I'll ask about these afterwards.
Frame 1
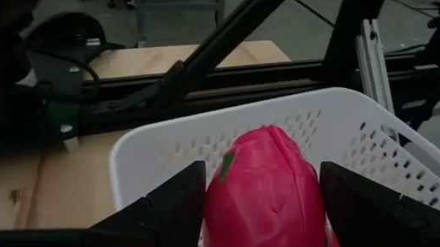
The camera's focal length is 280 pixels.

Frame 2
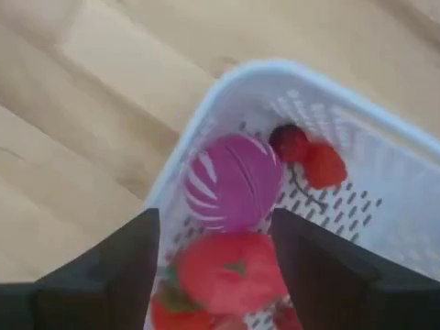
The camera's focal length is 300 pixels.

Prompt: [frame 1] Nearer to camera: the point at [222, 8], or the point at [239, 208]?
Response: point at [239, 208]

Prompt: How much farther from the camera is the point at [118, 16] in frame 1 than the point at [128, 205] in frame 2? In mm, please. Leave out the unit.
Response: 2404

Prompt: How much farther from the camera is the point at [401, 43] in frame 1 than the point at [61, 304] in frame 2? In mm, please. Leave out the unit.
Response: 2538

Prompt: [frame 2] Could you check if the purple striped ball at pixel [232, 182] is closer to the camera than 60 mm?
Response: Nope

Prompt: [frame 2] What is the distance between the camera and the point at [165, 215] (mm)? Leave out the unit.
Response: 190

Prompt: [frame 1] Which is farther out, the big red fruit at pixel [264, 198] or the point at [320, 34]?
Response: point at [320, 34]

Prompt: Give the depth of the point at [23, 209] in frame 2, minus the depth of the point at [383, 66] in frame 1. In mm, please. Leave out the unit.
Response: -90

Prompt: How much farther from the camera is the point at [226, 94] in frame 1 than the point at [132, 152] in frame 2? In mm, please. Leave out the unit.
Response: 137

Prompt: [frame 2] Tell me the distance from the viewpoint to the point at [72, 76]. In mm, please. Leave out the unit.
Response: 185

